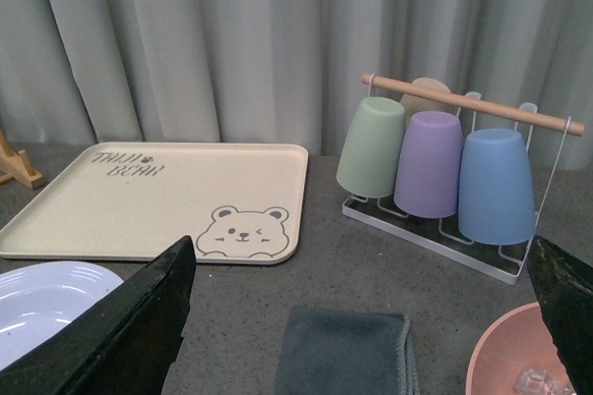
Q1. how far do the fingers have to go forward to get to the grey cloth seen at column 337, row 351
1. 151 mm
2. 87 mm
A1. 1

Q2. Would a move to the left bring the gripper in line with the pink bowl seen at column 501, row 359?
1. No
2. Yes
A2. 1

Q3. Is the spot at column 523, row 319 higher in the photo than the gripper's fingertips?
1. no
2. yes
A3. 1

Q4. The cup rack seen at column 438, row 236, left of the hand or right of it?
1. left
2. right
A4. 2

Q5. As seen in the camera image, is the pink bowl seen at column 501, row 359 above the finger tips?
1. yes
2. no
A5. 2

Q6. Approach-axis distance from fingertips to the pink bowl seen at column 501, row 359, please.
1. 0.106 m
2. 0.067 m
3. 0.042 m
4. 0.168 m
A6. 1

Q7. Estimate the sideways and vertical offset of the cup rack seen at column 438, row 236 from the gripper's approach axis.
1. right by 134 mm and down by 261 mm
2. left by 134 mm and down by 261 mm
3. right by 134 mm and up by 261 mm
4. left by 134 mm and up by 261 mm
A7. 1

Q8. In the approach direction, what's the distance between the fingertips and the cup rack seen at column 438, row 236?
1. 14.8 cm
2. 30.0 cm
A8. 2

